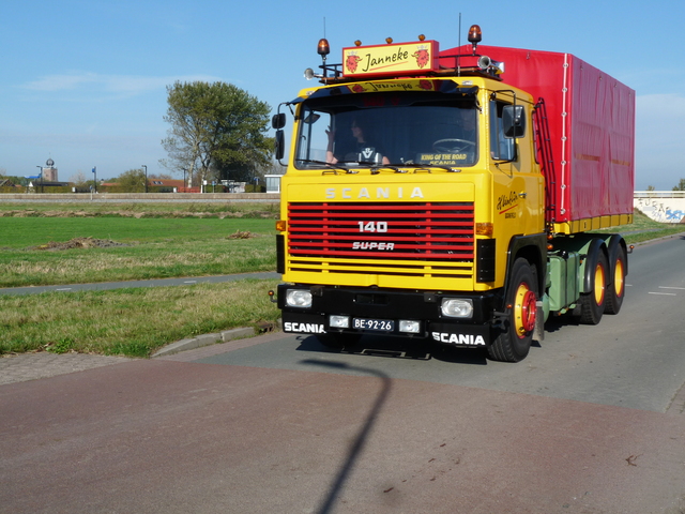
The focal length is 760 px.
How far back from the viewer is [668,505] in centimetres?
436

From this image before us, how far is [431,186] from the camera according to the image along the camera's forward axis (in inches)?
285

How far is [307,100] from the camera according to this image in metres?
8.27

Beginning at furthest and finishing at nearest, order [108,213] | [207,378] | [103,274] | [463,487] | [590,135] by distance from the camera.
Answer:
1. [108,213]
2. [103,274]
3. [590,135]
4. [207,378]
5. [463,487]

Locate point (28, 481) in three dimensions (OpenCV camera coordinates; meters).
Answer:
(-1.94, 1.38, 4.68)

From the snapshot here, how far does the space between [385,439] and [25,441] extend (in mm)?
2611

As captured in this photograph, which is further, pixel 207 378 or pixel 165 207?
pixel 165 207

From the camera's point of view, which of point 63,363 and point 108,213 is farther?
point 108,213

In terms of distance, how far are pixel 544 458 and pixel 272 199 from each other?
72.7 meters

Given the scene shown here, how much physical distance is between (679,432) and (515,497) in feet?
6.82

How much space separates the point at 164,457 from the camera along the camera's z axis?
5.08 meters

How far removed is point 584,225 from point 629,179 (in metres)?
3.66

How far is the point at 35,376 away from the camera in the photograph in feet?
25.1

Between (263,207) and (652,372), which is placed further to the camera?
(263,207)

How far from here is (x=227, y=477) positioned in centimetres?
471

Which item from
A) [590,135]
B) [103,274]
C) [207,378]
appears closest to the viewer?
[207,378]

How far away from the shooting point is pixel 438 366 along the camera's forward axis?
8117 mm

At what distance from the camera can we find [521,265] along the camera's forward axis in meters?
8.23

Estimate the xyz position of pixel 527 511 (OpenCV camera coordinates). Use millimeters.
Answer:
(1032, 1421, 4242)

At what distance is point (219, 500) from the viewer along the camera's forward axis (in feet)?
14.2

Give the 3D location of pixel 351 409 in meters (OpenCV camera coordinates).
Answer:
(0.08, 1.27, 6.32)

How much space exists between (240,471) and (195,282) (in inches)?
461

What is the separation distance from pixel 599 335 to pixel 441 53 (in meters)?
4.36
